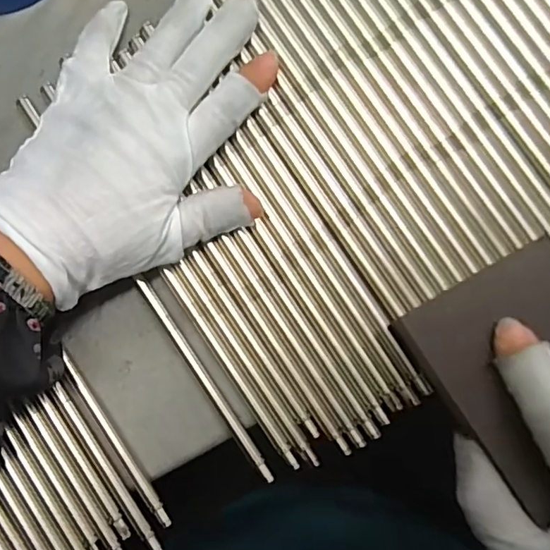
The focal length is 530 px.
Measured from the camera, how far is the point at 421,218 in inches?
10.73

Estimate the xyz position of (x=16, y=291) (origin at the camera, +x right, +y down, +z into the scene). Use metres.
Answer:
(-0.102, 0.007, 0.192)

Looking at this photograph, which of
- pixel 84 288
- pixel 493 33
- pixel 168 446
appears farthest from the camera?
pixel 493 33

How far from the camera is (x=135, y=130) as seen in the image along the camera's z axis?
0.233 m

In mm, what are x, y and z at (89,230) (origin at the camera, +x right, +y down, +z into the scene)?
(-78, -18, 211)

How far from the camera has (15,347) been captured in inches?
7.35

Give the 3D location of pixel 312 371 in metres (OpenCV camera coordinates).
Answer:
(0.015, 0.046, 0.262)

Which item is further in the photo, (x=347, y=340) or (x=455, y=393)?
(x=347, y=340)

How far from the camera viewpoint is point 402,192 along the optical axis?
27.3 centimetres

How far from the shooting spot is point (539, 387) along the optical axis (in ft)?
0.724

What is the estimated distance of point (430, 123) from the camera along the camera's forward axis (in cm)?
27.8

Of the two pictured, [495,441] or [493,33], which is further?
[493,33]

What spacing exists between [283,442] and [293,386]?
0.027 m

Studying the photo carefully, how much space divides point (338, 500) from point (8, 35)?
351mm

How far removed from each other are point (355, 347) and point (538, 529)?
0.096 m

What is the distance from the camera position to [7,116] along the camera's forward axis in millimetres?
260

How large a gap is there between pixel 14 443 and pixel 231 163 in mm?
175

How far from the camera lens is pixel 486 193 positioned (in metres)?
0.279

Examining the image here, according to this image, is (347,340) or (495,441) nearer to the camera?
(495,441)

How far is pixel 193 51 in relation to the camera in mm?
255

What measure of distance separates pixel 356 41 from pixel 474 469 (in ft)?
0.666

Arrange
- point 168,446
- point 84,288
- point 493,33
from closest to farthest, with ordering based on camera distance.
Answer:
point 84,288, point 168,446, point 493,33

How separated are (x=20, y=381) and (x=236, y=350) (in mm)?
104
